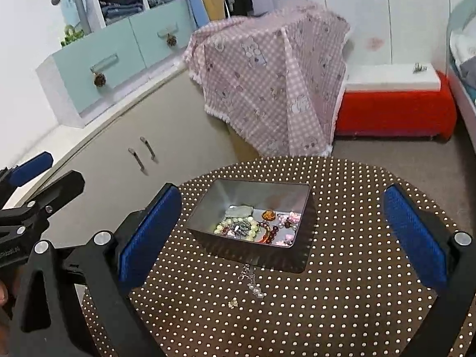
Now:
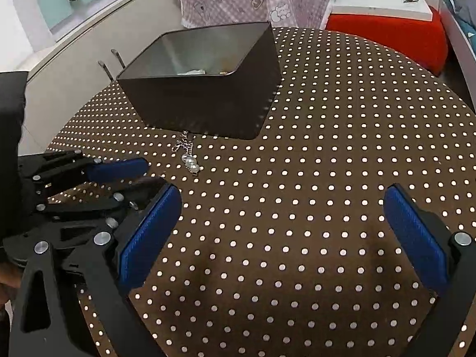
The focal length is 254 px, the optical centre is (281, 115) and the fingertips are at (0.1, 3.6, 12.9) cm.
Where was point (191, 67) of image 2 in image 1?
[239, 202]
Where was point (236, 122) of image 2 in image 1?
[286, 260]
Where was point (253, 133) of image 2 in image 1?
[300, 268]
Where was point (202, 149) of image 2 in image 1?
[263, 280]
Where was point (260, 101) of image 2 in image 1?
[303, 243]
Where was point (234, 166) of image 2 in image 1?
[290, 293]
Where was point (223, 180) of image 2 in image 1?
[283, 303]
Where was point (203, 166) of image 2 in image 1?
[266, 292]
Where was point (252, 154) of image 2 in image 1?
[303, 285]
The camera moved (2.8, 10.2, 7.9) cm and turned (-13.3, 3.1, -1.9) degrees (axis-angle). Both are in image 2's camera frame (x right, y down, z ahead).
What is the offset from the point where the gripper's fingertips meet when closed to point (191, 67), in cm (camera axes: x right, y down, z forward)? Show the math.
Match in image 1: (239, 202)
Lens distortion: too large to triangulate
Depth by eye ≈ 30.1 cm
Right of the camera ≈ -11.4 cm
Down from the camera ≈ -6.0 cm
Offset = (right, down, depth) − fingertips = (-11.4, -6.0, 30.1) − (0.1, 3.6, 12.9) = (-11.5, -9.6, 17.2) cm
Between the fingers? no
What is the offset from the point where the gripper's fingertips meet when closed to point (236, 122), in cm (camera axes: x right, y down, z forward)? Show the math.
Match in image 1: (286, 260)
Lens distortion: too large to triangulate
Depth by eye ≈ 20.5 cm
Right of the camera = (x − centre x) × depth ÷ focal length = (236 − 281) × 20.5 ÷ 254 = -3.6 cm
Down from the camera = (y − centre y) × depth ÷ focal length = (122 − 115) × 20.5 ÷ 254 = 0.6 cm
Offset = (right, down, depth) − fingertips = (-3.6, 0.6, 20.5) − (0.1, 3.6, 12.9) = (-3.7, -3.0, 7.6) cm
Between the fingers? no
